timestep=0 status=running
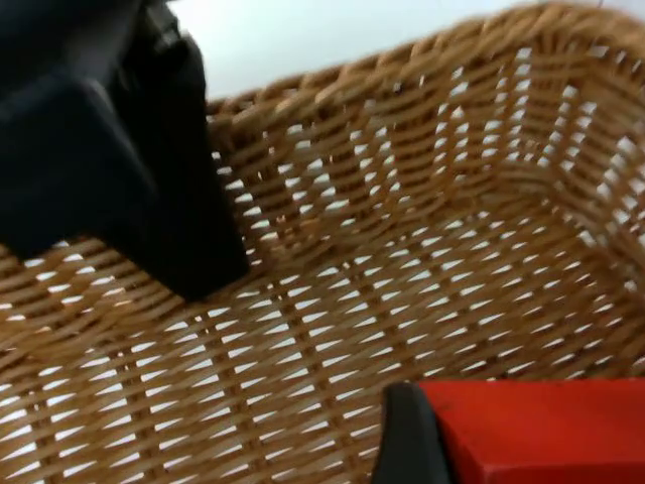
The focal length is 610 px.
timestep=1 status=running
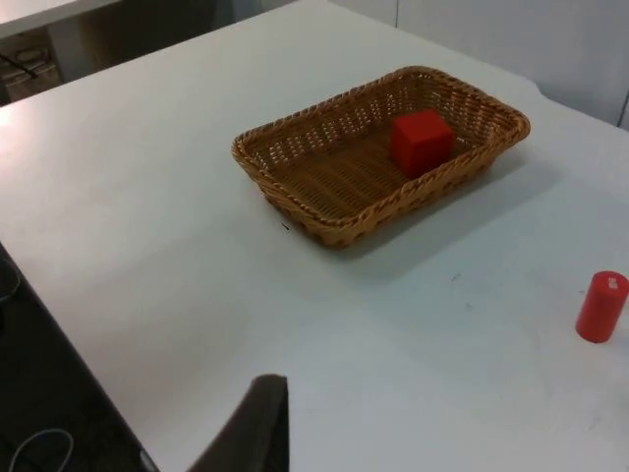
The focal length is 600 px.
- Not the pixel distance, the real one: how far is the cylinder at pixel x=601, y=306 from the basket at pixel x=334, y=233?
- 9.2 in.
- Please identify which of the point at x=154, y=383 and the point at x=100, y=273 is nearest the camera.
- The point at x=154, y=383.
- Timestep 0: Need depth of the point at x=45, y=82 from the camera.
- 3.2 in.
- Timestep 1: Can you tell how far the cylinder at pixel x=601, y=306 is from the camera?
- 19.2 in.
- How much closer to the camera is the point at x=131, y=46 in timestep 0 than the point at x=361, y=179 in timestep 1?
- 21.5 in.
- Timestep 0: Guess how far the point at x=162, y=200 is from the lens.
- 6.3 in.
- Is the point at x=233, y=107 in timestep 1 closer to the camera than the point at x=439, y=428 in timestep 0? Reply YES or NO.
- NO.
